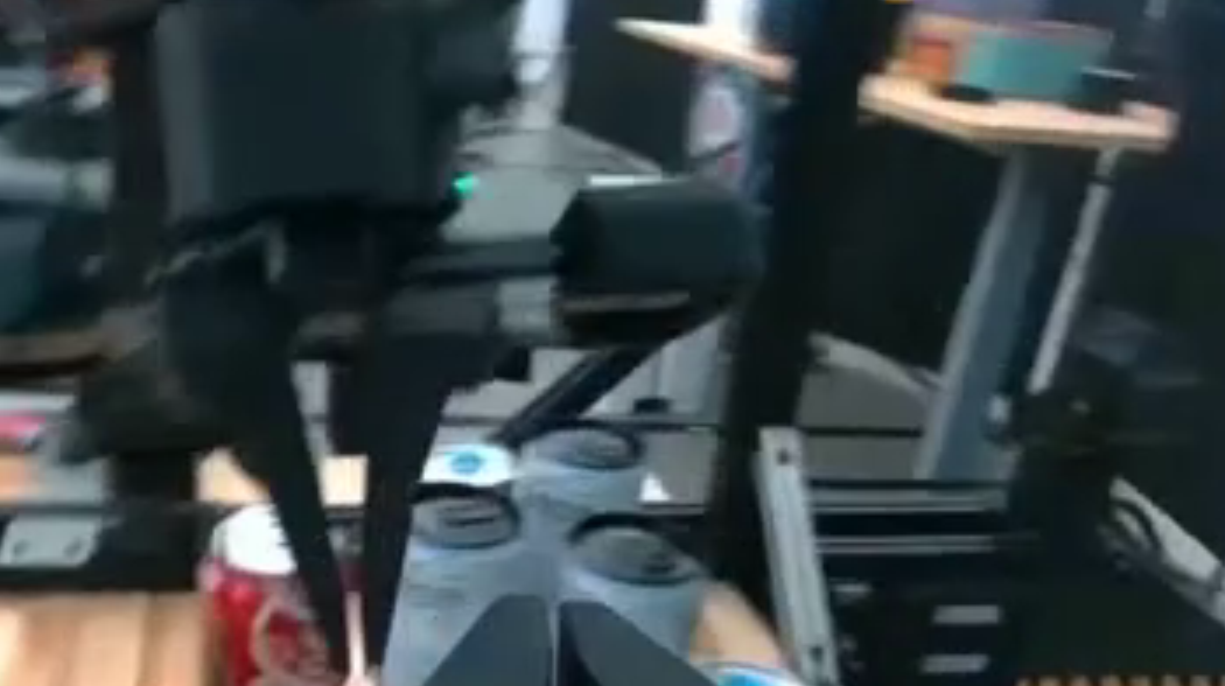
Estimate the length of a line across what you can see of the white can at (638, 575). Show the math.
Physical size ~ 5.5 cm
Endpoints: (569, 542), (701, 606)
Apparent size = sqrt((701 - 569)**2 + (606 - 542)**2) = 147 px
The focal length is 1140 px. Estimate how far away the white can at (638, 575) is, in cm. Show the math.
Distance = focal length * physical size / apparent size = 1140 * 5.5 / 147 = 42.7 cm
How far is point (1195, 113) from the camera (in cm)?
234.9
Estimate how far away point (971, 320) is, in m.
2.434
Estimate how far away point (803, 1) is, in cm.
59.2
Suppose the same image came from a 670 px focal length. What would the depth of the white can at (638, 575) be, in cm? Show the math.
Distance = focal length * physical size / apparent size = 670 * 5.5 / 147 = 25.1 cm
